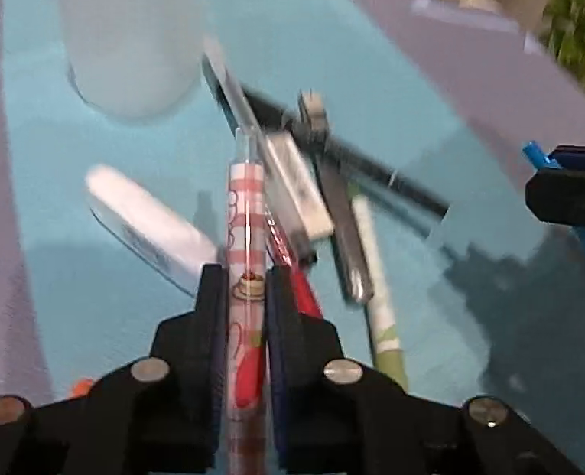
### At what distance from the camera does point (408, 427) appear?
70 millimeters.

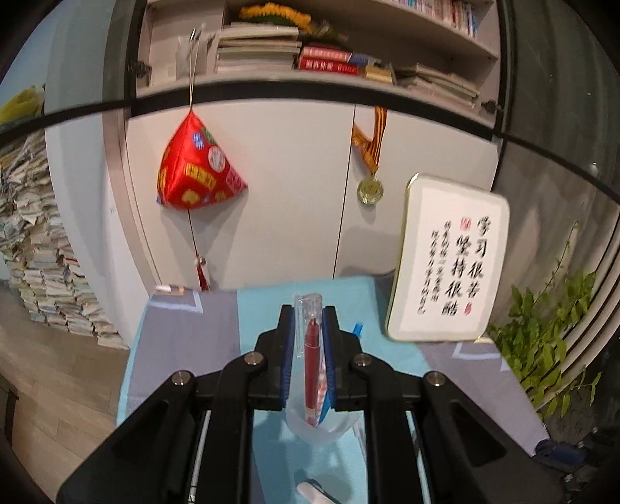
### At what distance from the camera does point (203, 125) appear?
382 millimeters.

